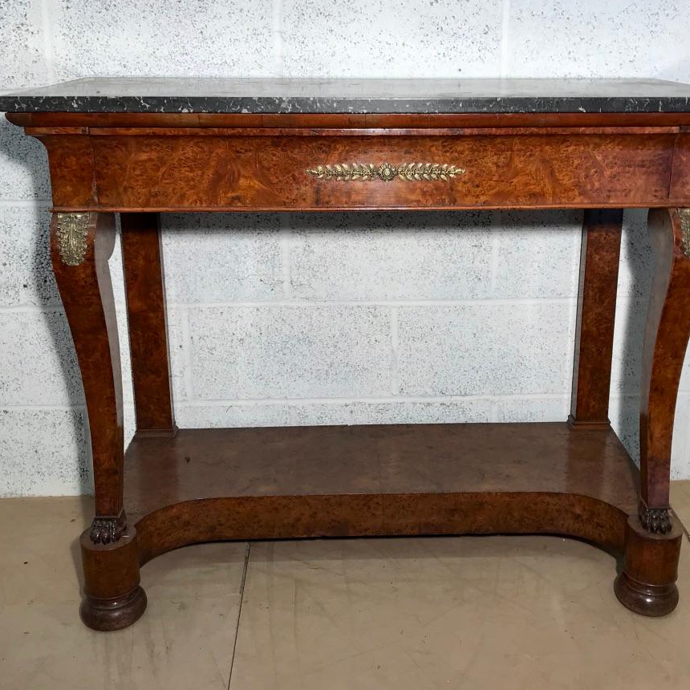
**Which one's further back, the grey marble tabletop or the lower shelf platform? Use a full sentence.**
From the camera's viewpoint, the farther of the grey marble tabletop and the lower shelf platform is the lower shelf platform.

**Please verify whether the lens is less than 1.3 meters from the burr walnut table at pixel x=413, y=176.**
No.

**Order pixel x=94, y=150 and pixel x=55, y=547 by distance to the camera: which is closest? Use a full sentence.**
Of pixel x=94, y=150 and pixel x=55, y=547, the shallower in depth is pixel x=94, y=150.

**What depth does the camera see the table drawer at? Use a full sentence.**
The distance from the camera to the table drawer is 1.94 meters.

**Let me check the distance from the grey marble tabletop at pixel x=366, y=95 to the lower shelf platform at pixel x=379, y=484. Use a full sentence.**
As the crow flies, the grey marble tabletop at pixel x=366, y=95 to the lower shelf platform at pixel x=379, y=484 is 0.73 meters.

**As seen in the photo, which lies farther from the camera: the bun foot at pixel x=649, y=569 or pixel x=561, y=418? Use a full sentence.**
Of the bun foot at pixel x=649, y=569 and pixel x=561, y=418, the camera is farther from pixel x=561, y=418.

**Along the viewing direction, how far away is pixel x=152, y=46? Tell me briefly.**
Along the camera's viewing axis, pixel x=152, y=46 is 2.34 meters out.

